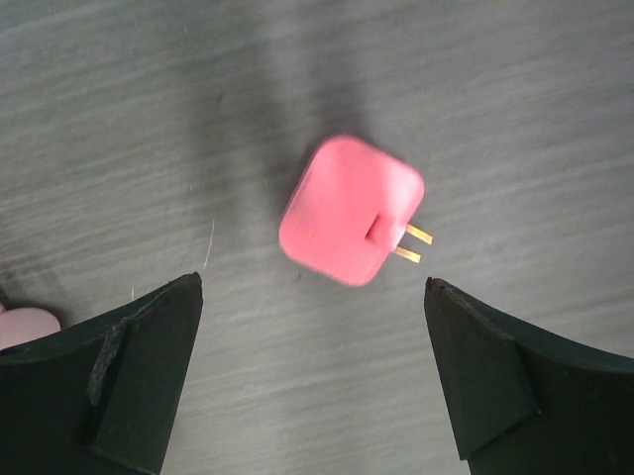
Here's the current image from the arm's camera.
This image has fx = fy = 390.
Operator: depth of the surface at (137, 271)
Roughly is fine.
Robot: roughly 21 centimeters
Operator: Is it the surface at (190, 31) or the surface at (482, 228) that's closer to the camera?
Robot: the surface at (190, 31)
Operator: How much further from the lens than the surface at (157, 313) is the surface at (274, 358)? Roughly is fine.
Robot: roughly 12 centimeters
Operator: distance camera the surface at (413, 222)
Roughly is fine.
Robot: roughly 21 centimeters
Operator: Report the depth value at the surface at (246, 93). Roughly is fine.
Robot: roughly 18 centimeters
